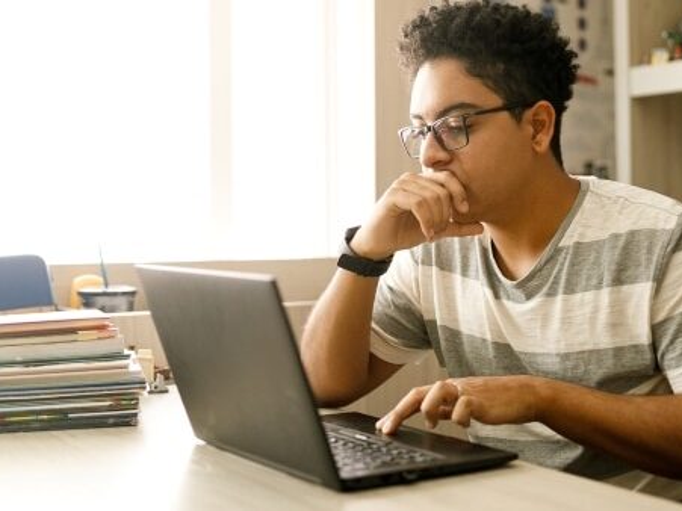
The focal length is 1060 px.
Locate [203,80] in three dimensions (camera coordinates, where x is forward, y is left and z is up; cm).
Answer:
(253, 33, 41)

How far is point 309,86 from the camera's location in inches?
105

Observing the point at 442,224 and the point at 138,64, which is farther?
the point at 138,64

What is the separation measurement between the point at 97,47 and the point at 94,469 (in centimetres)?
147

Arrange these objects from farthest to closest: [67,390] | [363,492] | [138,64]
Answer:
[138,64] > [67,390] > [363,492]

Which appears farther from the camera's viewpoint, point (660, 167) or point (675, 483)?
point (660, 167)

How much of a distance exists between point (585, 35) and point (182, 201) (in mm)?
1186

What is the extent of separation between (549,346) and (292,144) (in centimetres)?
131

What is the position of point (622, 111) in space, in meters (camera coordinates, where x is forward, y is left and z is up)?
(2.67, -0.71, 0.36)

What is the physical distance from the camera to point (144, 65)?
8.06 ft

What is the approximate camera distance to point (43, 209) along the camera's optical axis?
233 centimetres

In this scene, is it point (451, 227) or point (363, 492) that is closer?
point (363, 492)

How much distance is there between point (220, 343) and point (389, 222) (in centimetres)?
48

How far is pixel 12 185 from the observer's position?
90.7 inches

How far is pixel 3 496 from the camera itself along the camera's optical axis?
40.6 inches

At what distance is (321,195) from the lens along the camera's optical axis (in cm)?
268

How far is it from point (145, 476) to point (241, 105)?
161 centimetres

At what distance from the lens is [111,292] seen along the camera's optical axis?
2073 millimetres

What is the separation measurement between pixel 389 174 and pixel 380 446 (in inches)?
60.3

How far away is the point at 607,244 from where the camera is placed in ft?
4.79

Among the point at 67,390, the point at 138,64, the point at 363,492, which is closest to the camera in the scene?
the point at 363,492

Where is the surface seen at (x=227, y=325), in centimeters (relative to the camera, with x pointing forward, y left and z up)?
(106, 11, -7)

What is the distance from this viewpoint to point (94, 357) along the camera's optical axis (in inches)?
55.2
